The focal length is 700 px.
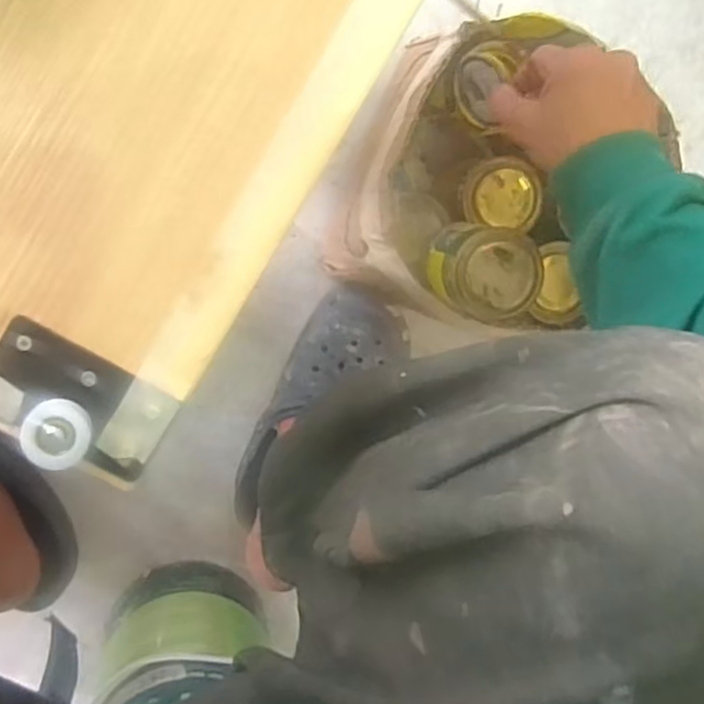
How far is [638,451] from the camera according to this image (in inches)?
8.69

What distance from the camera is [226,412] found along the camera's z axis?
0.694m

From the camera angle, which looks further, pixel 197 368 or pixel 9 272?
pixel 197 368

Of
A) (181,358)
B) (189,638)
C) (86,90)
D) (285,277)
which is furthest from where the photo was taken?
(285,277)

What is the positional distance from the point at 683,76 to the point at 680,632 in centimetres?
66.3

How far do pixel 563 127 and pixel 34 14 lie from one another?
33.9 cm

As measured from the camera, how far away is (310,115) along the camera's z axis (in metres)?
0.295

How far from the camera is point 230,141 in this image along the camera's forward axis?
289 millimetres

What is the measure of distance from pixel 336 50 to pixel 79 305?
159 millimetres

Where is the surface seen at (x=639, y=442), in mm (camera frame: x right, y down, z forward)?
(81, 24, 222)

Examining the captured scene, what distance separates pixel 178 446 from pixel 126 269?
423mm

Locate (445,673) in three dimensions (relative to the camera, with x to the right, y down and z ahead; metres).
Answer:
(0.030, 0.111, 0.271)

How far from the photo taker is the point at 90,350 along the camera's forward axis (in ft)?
0.983

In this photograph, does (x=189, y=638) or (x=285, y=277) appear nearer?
(x=189, y=638)

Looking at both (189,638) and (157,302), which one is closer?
(157,302)

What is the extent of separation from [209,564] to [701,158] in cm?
64.3

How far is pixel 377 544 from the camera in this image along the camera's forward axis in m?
0.271

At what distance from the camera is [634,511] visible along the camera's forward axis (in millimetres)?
216

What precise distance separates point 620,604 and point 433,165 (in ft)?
1.707

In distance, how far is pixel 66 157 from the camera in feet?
0.905

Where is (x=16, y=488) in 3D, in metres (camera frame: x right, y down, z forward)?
(-0.284, 0.114, 0.574)

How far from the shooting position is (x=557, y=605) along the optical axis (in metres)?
0.230

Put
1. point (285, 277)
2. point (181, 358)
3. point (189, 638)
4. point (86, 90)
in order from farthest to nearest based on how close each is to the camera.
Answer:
point (285, 277)
point (189, 638)
point (181, 358)
point (86, 90)
